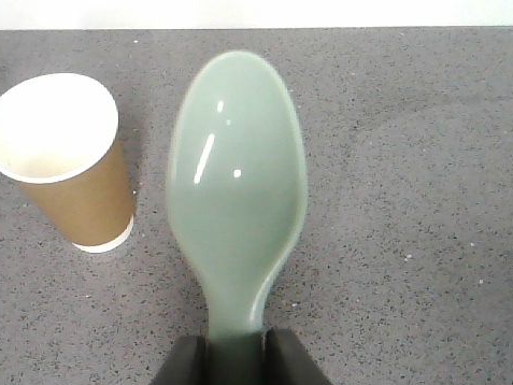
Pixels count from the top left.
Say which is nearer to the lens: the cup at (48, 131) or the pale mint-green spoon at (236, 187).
The nearer one is the pale mint-green spoon.

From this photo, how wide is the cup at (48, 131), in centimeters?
roughly 8.2 centimeters

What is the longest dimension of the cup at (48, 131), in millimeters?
It's 131 millimeters long.

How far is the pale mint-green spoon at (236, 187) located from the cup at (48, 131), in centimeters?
Somewhere around 27.7 centimeters.

